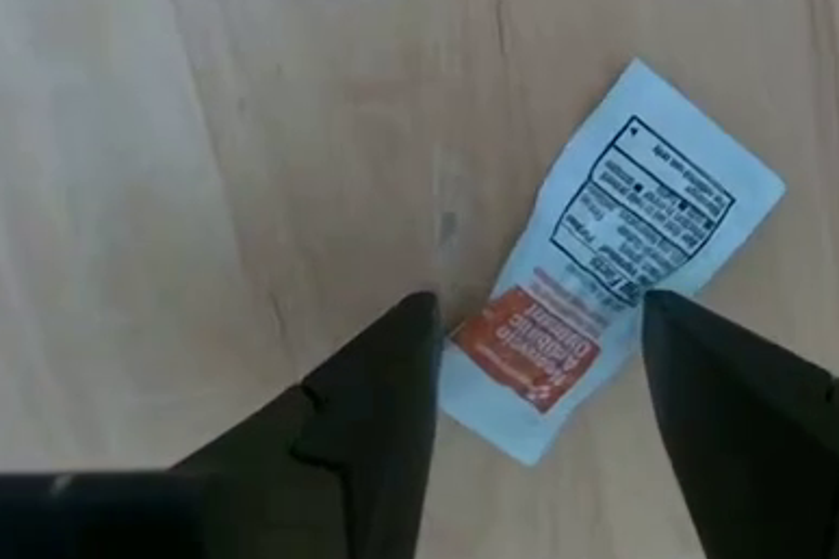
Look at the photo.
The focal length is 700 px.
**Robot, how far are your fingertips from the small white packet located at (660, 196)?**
1.0 inches

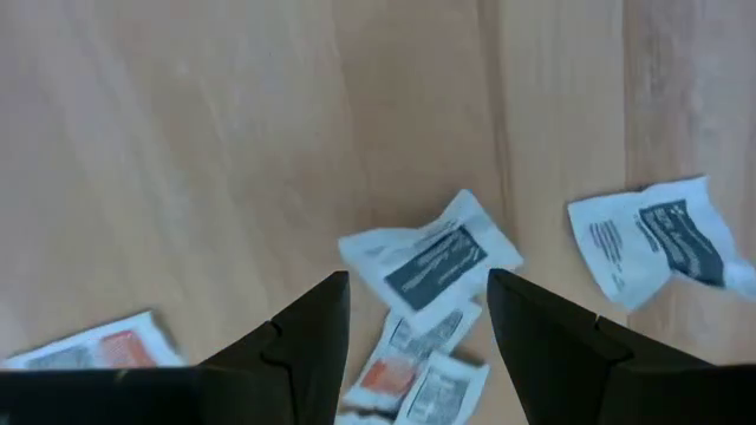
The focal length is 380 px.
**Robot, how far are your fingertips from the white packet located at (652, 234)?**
3.7 inches

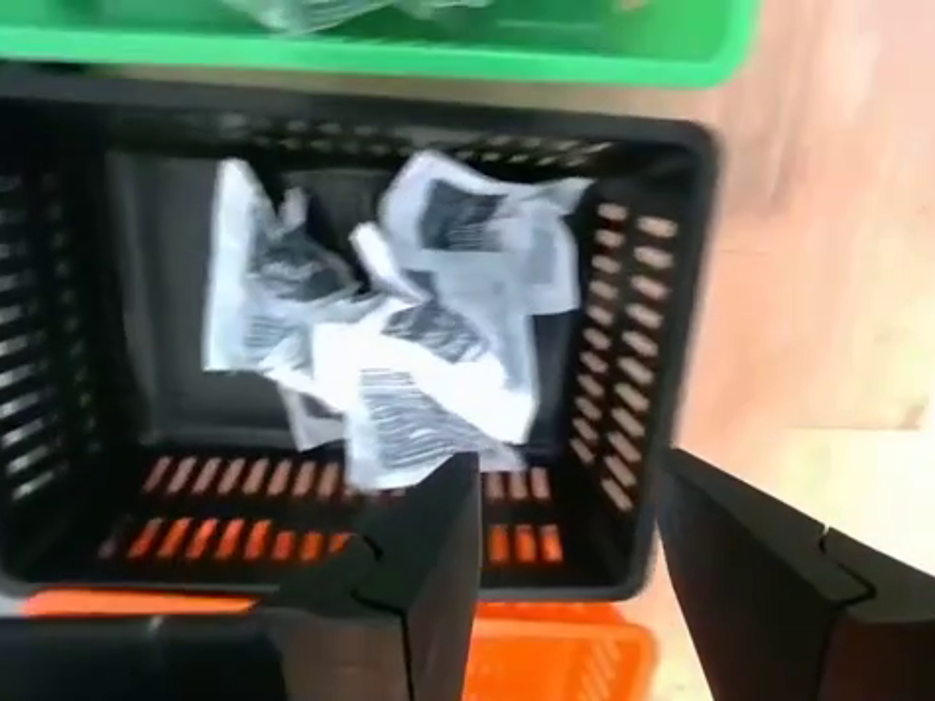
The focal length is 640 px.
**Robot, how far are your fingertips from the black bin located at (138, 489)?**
4.9 inches

